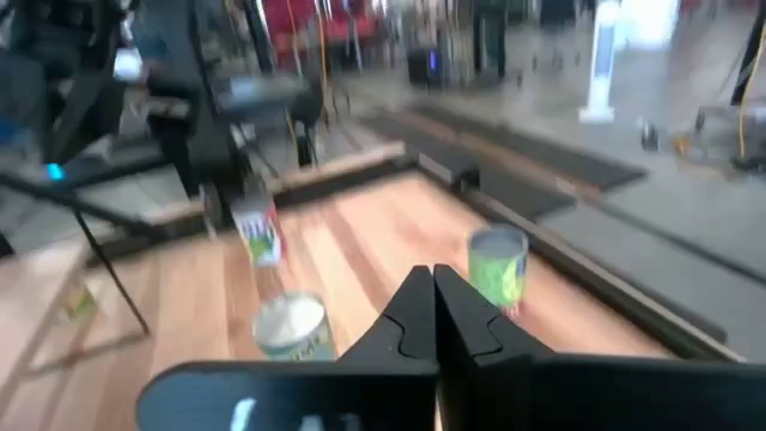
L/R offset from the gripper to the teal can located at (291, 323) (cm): left 9.4
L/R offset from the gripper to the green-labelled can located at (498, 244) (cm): right 11.2
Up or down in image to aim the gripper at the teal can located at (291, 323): down
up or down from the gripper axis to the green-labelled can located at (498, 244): down
